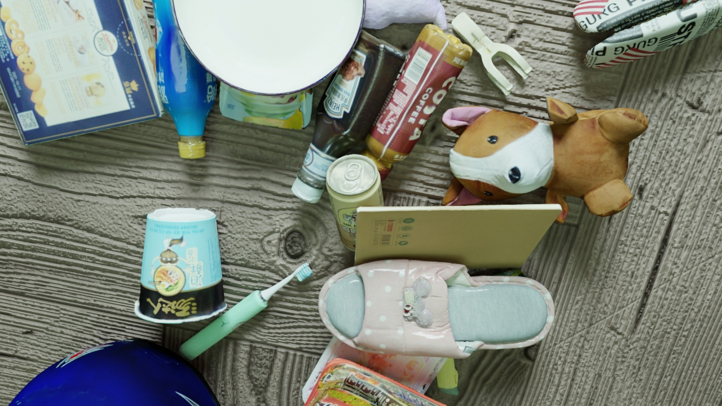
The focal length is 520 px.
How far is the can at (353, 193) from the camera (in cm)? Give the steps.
Edge pixels: (331, 164), (354, 250)
Physical size ~ 10.0 cm
Size in pixels = sqrt((354 - 331)**2 + (250 - 164)**2) = 89 px
Distance = focal length * physical size / size in pixels = 520 * 10.0 / 89 = 58.4 cm
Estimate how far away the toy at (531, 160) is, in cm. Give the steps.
Edge pixels: (441, 121), (629, 146)
Physical size ~ 20.2 cm
Size in pixels = sqrt((629 - 441)**2 + (146 - 121)**2) = 190 px
Distance = focal length * physical size / size in pixels = 520 * 20.2 / 190 = 55.3 cm
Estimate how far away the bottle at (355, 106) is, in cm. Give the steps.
Edge pixels: (382, 40), (303, 200)
Physical size ~ 19.9 cm
Size in pixels = sqrt((382 - 303)**2 + (200 - 40)**2) = 178 px
Distance = focal length * physical size / size in pixels = 520 * 19.9 / 178 = 58.1 cm
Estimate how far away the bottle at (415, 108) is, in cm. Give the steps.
Edge pixels: (453, 34), (373, 161)
Physical size ~ 16.4 cm
Size in pixels = sqrt((453 - 373)**2 + (161 - 34)**2) = 150 px
Distance = focal length * physical size / size in pixels = 520 * 16.4 / 150 = 56.9 cm
